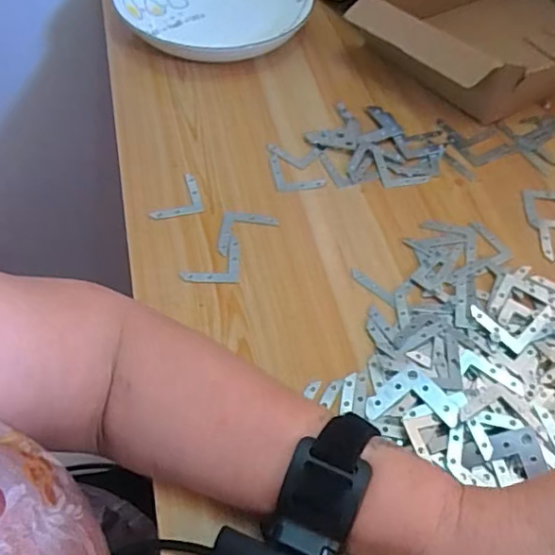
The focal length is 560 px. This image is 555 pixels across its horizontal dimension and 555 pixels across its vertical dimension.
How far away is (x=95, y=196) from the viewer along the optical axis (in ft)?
1.41

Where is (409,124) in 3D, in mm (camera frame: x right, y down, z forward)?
(129, -150, 550)

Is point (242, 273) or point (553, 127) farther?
point (553, 127)

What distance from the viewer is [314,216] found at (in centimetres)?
44.9

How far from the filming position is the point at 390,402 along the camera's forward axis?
0.35 meters

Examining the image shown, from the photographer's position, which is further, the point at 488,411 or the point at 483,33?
the point at 483,33

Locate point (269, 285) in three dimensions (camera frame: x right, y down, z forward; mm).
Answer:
(-6, 6, 408)

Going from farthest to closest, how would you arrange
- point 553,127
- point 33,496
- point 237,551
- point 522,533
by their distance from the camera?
point 553,127, point 237,551, point 522,533, point 33,496

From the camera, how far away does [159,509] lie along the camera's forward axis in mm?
308

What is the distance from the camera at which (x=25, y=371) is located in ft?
0.80

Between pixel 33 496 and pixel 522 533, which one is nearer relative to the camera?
pixel 33 496

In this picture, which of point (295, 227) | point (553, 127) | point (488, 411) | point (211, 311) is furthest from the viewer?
point (553, 127)

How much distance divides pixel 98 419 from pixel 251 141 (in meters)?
0.29

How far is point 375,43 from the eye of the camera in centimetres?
54.3

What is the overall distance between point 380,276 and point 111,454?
223mm

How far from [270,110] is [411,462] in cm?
36.3

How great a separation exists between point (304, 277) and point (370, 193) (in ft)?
0.35

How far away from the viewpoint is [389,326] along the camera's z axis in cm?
38.7

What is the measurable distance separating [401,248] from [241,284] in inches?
5.08

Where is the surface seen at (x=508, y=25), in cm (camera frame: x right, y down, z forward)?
(27.1, -29.6, 66.2)

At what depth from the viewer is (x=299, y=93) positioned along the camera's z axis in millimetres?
545

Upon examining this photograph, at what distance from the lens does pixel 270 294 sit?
1.326 feet

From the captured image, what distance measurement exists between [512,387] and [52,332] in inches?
10.80
